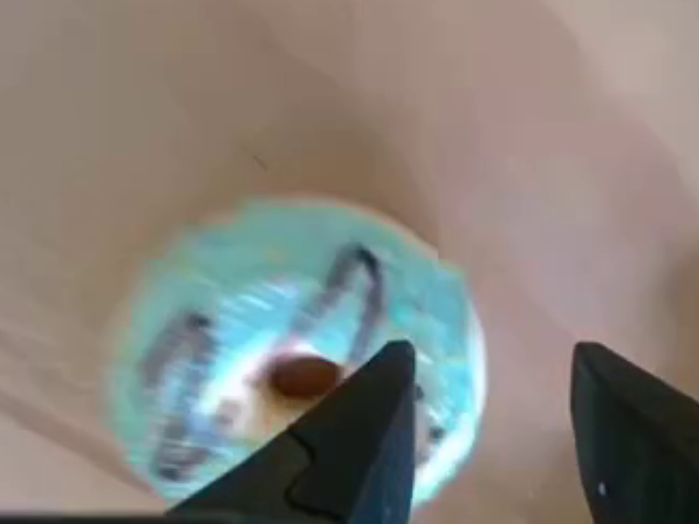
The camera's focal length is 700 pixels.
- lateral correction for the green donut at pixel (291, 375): Left: 4 centimetres.
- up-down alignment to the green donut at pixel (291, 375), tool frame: Down: 2 centimetres.
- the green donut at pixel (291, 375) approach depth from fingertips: 4 centimetres.
